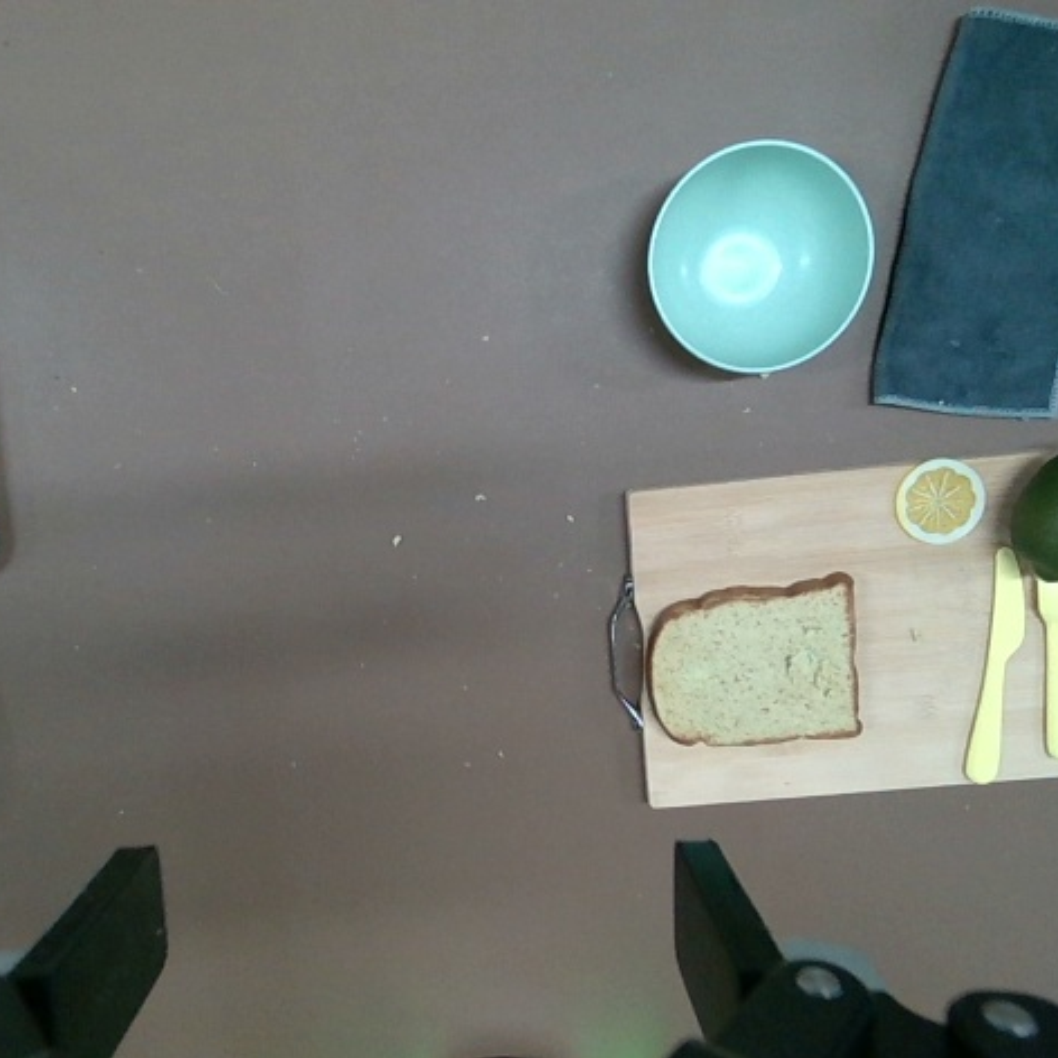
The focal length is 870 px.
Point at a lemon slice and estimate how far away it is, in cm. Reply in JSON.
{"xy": [944, 494], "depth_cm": 57.7}
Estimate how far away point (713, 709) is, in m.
0.617
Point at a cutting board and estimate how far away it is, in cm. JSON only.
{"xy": [769, 532], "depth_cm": 58.9}
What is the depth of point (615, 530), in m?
0.604
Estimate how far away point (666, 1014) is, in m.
0.683
